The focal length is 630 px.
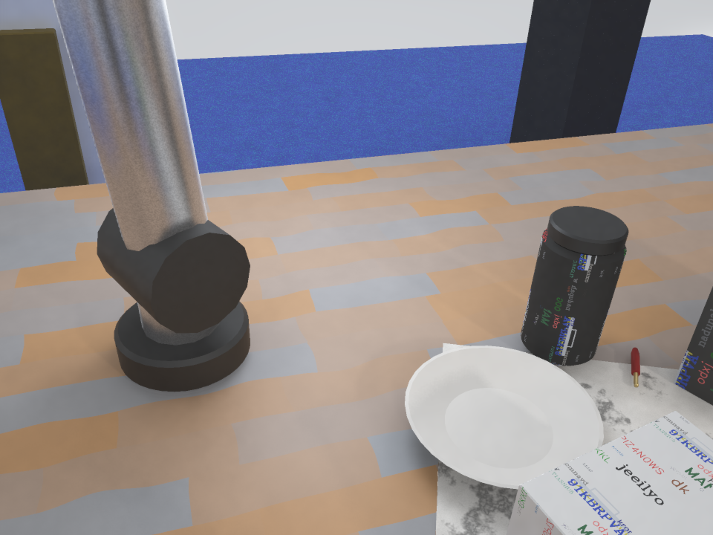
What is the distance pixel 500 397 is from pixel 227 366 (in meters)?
0.240

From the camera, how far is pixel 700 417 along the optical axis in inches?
21.09

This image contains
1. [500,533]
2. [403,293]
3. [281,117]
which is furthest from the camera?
[281,117]

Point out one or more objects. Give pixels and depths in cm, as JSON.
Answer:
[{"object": "plate", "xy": [500, 414], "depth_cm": 52.6}, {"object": "plug", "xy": [635, 365], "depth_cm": 57.8}]

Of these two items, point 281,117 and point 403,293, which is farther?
point 281,117

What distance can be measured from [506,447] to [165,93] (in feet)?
1.208

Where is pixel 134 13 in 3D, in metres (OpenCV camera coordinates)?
(-0.140, -0.160, 0.395)

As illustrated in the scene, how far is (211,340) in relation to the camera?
55.0 centimetres

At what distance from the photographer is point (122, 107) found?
422mm

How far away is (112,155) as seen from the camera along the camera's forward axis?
0.445 meters

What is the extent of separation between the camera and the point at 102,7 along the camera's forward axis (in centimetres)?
38.5

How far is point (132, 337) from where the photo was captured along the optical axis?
1.803ft

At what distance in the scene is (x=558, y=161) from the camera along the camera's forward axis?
1.008 meters

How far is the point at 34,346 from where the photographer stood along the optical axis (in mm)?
589

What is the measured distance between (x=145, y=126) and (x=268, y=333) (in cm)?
25.1

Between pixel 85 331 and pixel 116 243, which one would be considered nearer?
pixel 116 243

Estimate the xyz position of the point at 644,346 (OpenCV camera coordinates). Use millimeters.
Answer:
(283, 78, 617)

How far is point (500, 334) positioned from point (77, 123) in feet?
5.514
